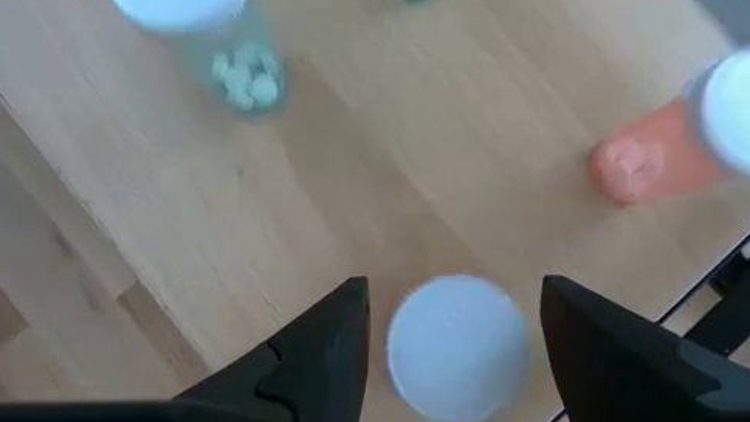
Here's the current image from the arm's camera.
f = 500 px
Put a dot at the midpoint of the red bottle at pixel 654,155 and the white-capped bottle at pixel 456,349: is the white-capped bottle at pixel 456,349 to the dot's left or right? left
To tow the red bottle at pixel 654,155 farther from the white-capped bottle at pixel 456,349, which way should the robot drag it, right or left? right
Which would a tape measure from the camera show a smaller reading for, the red bottle at pixel 654,155 or the white-capped bottle at pixel 456,349? the white-capped bottle
